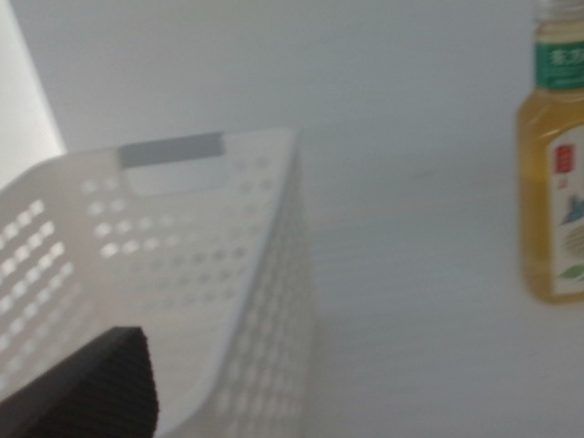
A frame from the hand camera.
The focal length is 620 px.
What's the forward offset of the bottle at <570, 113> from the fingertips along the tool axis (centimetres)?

About 26.2 centimetres

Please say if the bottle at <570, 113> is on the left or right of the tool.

Right

